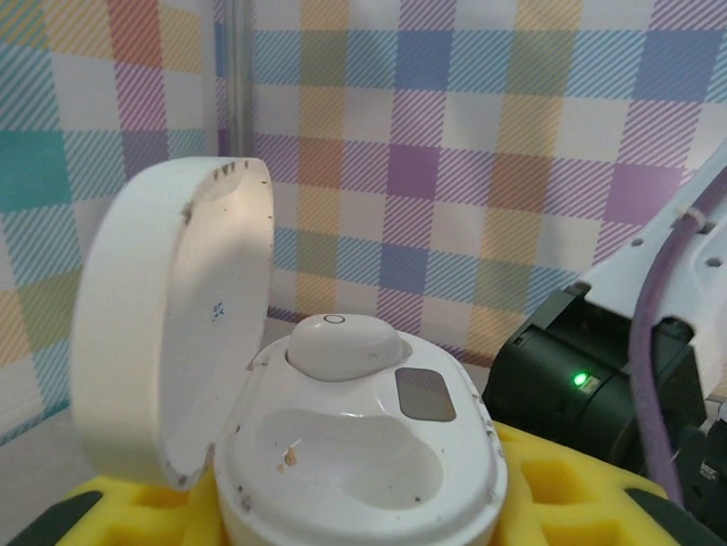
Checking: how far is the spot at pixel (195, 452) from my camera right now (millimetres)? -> It's 65 millimetres away.
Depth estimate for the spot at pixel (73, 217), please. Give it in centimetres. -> Maybe 57.3 centimetres.
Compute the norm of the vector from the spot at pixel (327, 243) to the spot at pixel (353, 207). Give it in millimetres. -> The distance is about 91 millimetres.
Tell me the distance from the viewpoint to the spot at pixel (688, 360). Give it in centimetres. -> Roughly 17.2 centimetres.
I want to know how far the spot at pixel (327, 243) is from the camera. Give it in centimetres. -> The spot at pixel (327, 243) sits about 86.6 centimetres away.
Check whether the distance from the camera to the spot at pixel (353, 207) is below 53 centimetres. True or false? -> False.
